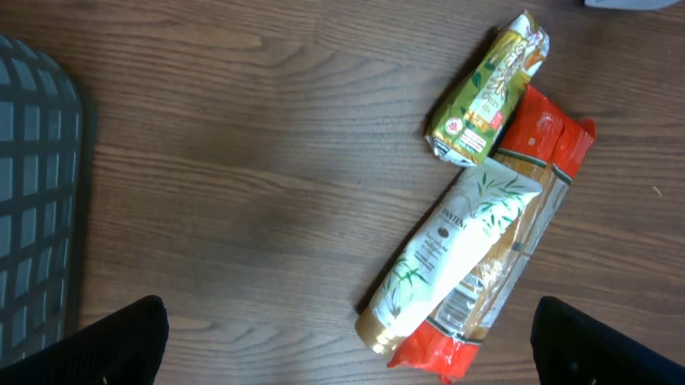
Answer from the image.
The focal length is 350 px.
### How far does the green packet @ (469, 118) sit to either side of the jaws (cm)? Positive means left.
-10.9

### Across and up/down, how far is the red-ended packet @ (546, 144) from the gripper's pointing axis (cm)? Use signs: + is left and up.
-18.0, -2.4

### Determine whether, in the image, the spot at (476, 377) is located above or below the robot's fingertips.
below

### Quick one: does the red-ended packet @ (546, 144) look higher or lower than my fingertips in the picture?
higher

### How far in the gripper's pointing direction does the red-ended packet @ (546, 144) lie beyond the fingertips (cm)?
22.5

